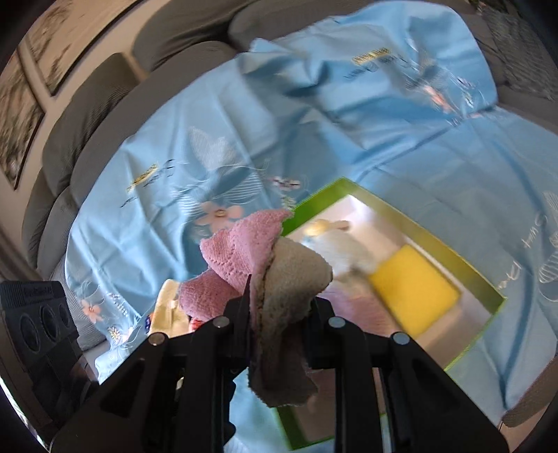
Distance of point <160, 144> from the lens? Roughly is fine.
35 cm from the camera.

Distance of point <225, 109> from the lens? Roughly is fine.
32 cm from the camera.

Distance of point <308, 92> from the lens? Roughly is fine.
36 cm from the camera.

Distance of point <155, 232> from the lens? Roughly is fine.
38 cm from the camera.

